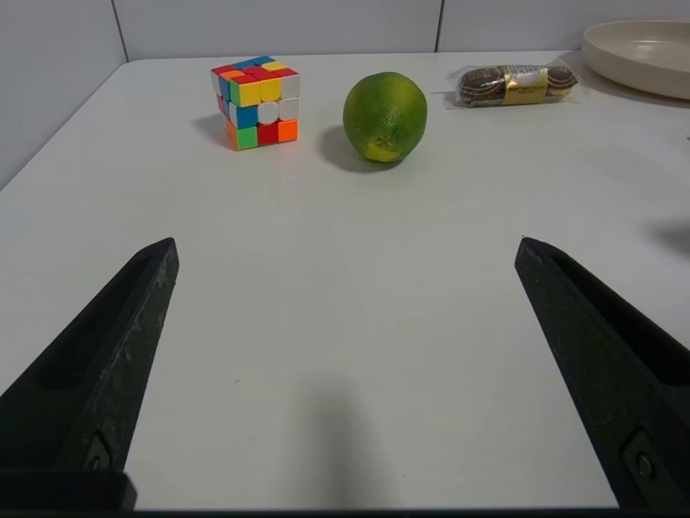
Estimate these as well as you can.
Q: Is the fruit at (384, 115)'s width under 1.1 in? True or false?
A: false
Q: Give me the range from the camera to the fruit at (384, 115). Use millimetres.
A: 332 mm
